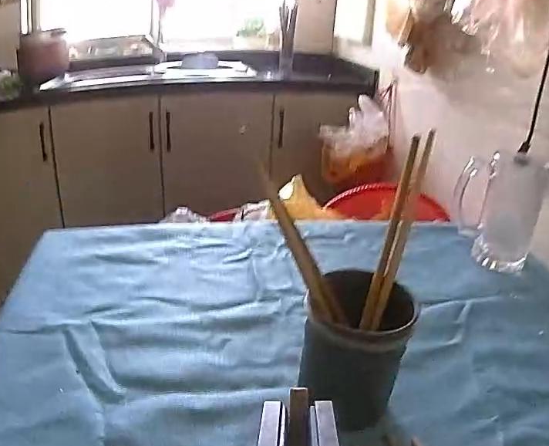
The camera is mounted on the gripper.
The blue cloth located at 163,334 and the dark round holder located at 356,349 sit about 8.2 inches from each other.
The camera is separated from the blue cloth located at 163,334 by 17.0 inches.
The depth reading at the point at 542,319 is 19.3 inches.
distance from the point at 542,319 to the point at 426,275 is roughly 6.2 inches
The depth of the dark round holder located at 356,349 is 11.9 inches.
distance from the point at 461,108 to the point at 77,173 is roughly 47.2 inches
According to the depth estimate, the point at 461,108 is 40.8 inches from the camera.
